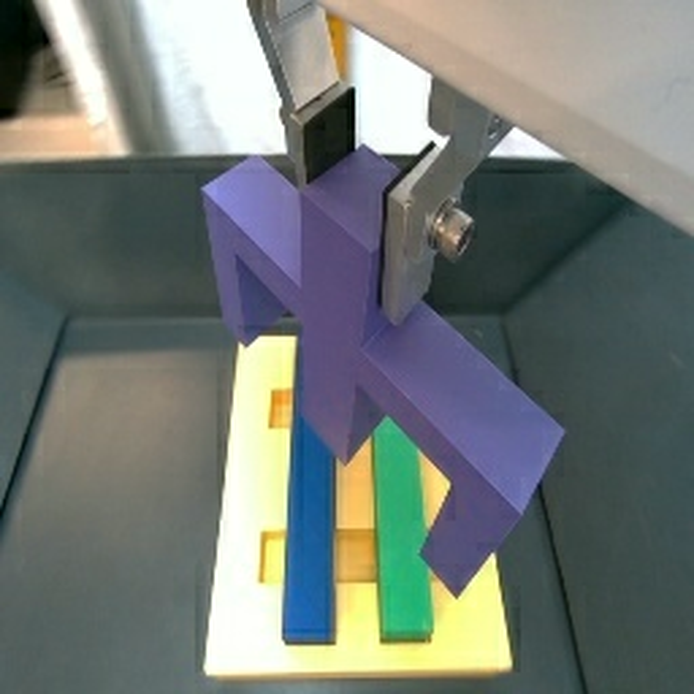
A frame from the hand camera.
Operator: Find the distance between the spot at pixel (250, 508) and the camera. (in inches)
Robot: 14.3 in
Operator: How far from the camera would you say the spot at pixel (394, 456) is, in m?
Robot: 0.356 m
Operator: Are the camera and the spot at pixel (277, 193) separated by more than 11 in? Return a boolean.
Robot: False
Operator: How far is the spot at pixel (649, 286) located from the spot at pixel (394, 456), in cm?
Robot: 27.4 cm
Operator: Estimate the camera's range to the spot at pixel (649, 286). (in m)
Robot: 0.396 m
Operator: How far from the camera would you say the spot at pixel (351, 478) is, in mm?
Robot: 374 mm
